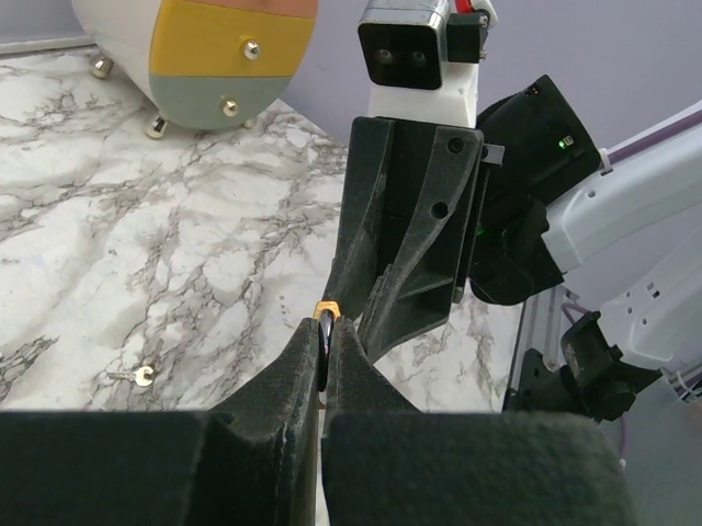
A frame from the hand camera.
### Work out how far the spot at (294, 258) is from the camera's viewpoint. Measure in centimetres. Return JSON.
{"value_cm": 55.0}

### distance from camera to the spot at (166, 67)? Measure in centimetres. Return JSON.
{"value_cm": 49.7}

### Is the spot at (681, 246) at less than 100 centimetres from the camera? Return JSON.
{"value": true}

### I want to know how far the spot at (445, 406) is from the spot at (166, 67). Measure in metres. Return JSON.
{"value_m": 0.463}

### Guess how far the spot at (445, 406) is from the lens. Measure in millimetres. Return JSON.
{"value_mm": 502}

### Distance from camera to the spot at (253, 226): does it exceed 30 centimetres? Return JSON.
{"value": true}

